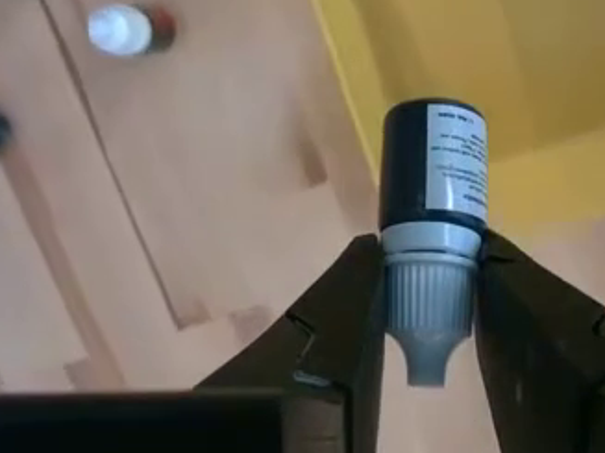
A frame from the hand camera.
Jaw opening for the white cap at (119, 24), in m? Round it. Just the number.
0.02
